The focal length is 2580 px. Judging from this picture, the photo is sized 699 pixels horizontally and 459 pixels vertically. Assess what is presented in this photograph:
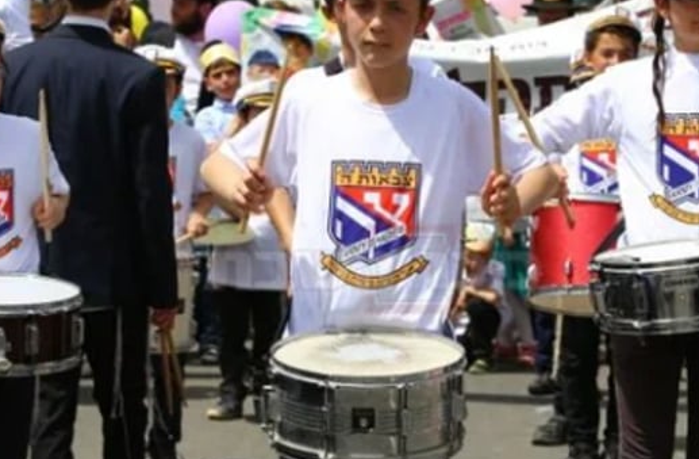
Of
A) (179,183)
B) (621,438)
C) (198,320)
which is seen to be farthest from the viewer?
(198,320)

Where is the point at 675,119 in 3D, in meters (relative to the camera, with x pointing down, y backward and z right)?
(-0.32, -7.65, 0.97)

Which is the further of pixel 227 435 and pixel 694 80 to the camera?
pixel 227 435

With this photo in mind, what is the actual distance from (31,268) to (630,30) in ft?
14.2

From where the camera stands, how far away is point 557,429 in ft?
40.6

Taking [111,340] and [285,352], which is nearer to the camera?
[285,352]

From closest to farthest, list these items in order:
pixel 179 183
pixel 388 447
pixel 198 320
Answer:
pixel 388 447 < pixel 179 183 < pixel 198 320

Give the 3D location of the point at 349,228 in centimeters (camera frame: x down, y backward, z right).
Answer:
(0, -681, 0)

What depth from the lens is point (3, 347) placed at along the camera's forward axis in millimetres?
7376

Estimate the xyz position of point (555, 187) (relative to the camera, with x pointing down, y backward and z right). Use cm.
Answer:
(-11, -701, 56)

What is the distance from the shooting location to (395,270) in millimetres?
6803

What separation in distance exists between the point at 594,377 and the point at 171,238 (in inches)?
125

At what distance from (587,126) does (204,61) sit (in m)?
8.02

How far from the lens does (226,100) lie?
15226 millimetres

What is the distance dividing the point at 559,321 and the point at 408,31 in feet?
11.6

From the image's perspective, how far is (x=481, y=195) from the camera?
22.5 ft

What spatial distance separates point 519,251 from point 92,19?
7261mm

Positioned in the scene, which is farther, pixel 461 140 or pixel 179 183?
pixel 179 183

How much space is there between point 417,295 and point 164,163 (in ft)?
6.69

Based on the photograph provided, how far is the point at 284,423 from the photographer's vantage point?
6554mm

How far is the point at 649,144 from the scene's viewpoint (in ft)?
25.2

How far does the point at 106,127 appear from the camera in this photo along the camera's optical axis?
28.3ft

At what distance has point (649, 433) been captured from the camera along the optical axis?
298 inches
